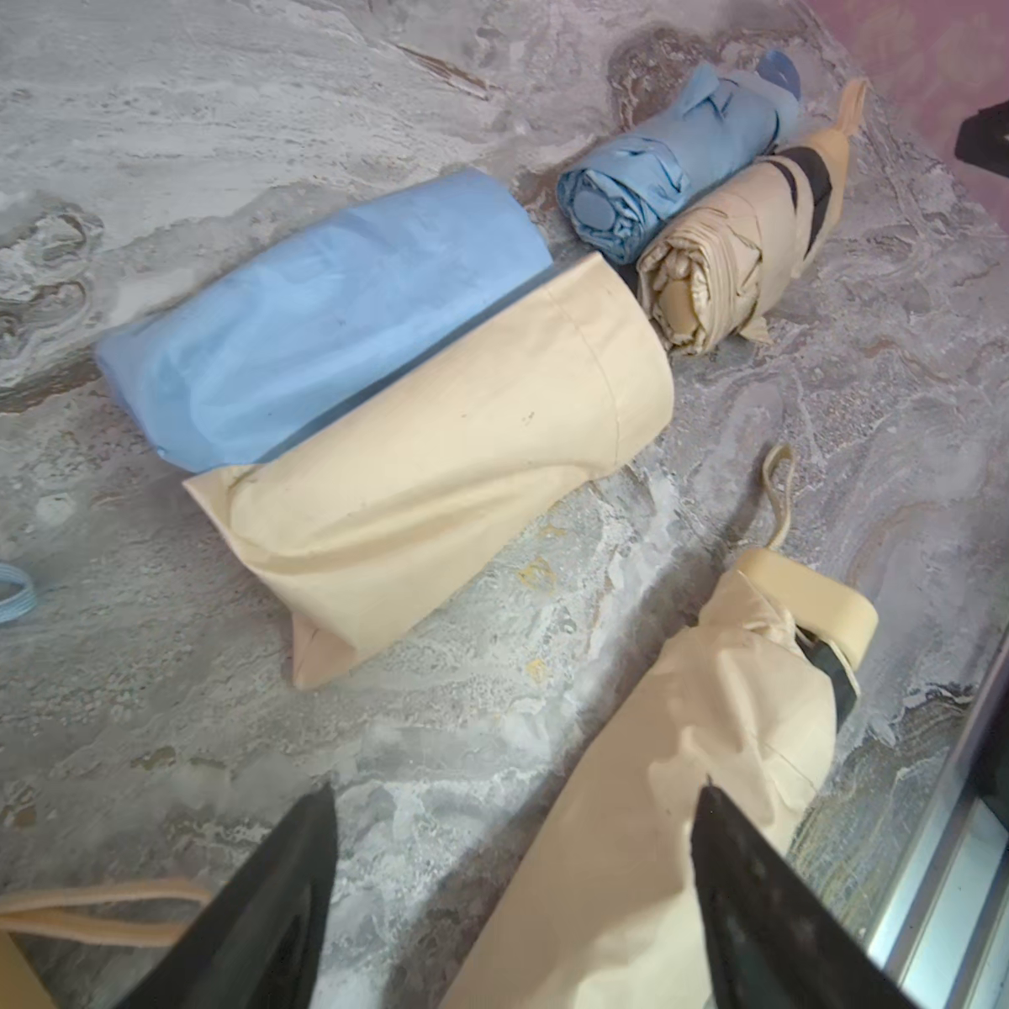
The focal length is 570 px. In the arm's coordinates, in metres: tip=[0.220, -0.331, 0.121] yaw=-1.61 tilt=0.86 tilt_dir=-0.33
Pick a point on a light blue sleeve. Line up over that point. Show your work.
Light blue sleeve: at (237, 372)
Where the gripper would land: (412, 764)
Error right in the image ≈ -0.065 m
Error up in the image ≈ 0.104 m
Image right, in the arm's axes = (cos(yaw), sin(yaw)) = (cos(-1.61), sin(-1.61)) = (-0.039, -0.999)
Image up, in the arm's axes = (-sin(yaw), cos(yaw)) = (0.999, -0.039)
Move = error right * image right + error up * image up = -0.065 * (-0.039, -0.999) + 0.104 * (0.999, -0.039) = (0.106, 0.061) m
Target = tip + move = (0.220, -0.331) + (0.106, 0.061) = (0.326, -0.270) m
Length of the move = sqrt(0.106^2 + 0.061^2) = 0.122 m
Lined up to begin with (within 0.02 m)? 0.122 >= 0.02, so no
